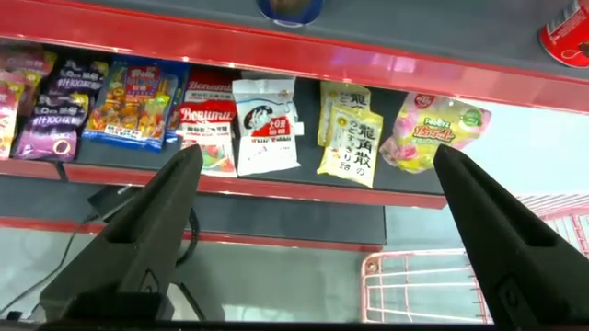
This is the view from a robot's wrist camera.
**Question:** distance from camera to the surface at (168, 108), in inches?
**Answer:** 26.7

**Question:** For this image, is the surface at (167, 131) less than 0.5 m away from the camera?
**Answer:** No.

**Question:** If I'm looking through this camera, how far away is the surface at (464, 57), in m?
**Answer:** 0.328

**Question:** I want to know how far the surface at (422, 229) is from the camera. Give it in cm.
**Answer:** 115.2

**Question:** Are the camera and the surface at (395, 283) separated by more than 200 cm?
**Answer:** No.

